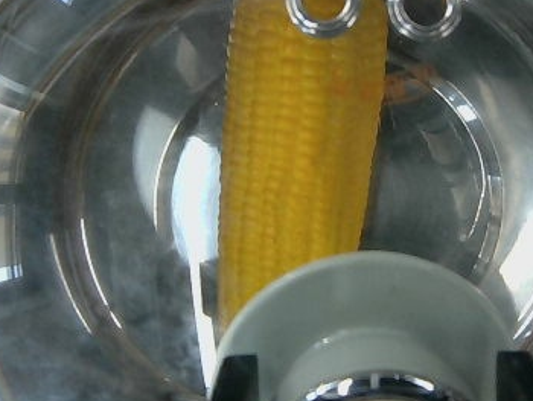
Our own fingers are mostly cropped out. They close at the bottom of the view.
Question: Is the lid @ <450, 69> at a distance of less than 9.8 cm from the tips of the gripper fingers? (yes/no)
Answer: No.

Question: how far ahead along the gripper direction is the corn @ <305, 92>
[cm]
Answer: 5.6 cm.

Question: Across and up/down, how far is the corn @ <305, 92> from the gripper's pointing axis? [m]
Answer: Left 0.018 m, up 0.065 m.

